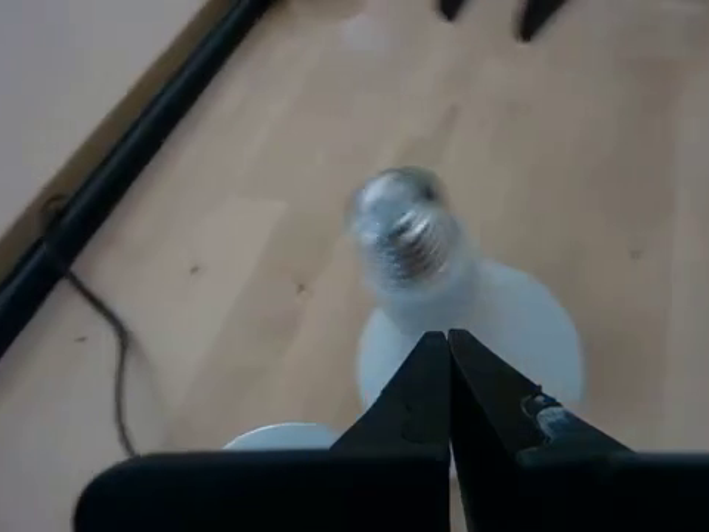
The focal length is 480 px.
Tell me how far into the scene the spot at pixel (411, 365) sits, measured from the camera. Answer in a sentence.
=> Along the camera's viewing axis, the spot at pixel (411, 365) is 3.3 inches out.
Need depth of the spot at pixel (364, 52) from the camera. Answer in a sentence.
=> The camera depth at the spot at pixel (364, 52) is 14.8 inches.
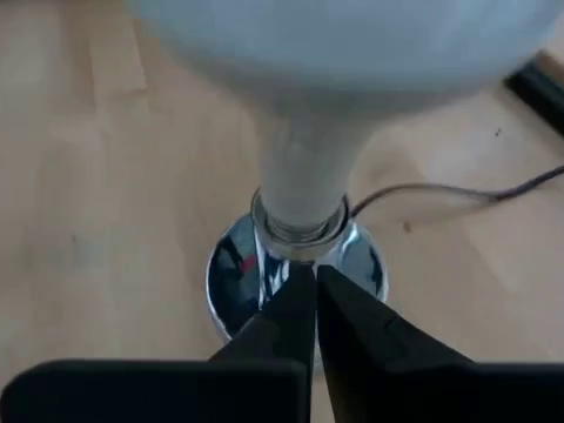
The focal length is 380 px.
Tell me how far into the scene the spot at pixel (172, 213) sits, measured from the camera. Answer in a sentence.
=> Along the camera's viewing axis, the spot at pixel (172, 213) is 9.9 inches out.
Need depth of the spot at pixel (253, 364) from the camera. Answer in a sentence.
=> The camera depth at the spot at pixel (253, 364) is 1.4 inches.
